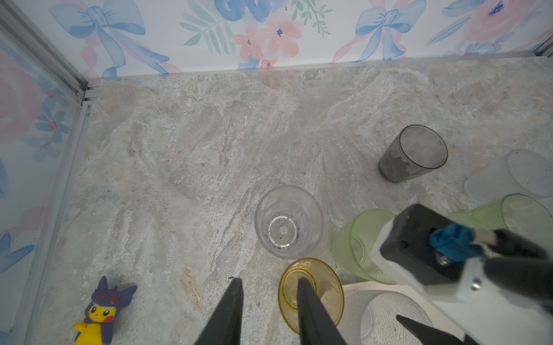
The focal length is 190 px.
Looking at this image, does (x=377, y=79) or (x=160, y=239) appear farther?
(x=377, y=79)

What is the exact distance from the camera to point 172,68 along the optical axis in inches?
17.60

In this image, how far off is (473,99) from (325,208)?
0.444 metres

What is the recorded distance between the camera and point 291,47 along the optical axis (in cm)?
44.6

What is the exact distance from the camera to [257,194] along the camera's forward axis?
33.9cm

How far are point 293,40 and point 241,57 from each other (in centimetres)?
12.3

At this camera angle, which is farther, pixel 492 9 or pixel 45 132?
pixel 492 9

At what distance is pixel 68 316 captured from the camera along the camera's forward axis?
0.860ft

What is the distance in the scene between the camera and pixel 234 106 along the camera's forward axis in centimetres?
40.7

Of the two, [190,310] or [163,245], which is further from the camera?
[163,245]

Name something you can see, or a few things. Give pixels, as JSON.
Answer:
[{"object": "translucent yellow tumbler", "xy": [329, 289]}]

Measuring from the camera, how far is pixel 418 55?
50.9cm

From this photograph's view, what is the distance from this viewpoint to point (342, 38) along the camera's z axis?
0.444 meters

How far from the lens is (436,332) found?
14.2cm

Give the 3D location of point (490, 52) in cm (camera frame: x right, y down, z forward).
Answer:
(59.4, -31.6, 52.8)

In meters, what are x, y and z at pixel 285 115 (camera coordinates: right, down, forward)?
(0.028, -0.119, 0.405)

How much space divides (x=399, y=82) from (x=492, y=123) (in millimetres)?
207
